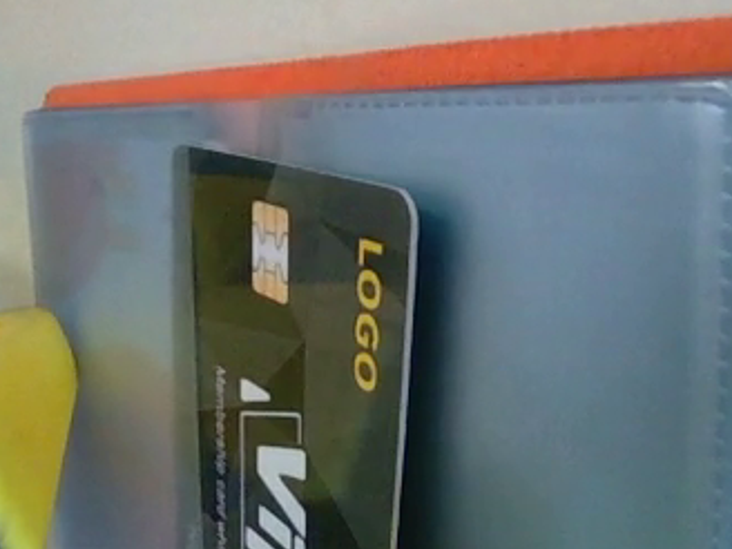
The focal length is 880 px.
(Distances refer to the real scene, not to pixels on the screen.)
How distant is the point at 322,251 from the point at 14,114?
0.101m

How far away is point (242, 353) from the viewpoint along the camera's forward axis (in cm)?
11.1

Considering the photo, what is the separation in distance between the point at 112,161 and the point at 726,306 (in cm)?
9.3

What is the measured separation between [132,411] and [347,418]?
5.4cm

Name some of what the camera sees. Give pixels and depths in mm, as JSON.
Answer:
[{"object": "card", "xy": [295, 400], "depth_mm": 103}]

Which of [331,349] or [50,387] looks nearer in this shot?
[331,349]

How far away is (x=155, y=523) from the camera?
0.135m

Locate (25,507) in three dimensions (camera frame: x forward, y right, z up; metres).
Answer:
(0.125, -0.049, -0.034)

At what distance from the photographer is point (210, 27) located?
0.401ft

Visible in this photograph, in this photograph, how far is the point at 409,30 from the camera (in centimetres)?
9.7

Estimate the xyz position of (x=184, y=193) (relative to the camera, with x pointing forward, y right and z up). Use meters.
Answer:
(0.119, -0.024, 0.011)

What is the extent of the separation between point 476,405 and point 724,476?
0.083ft

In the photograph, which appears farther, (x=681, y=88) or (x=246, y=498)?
(x=246, y=498)

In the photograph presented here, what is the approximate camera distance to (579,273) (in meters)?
0.078

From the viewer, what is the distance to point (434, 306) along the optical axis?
9.0 centimetres

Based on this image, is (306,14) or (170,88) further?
(170,88)

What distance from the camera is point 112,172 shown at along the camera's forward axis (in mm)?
132

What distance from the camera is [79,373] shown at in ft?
0.487
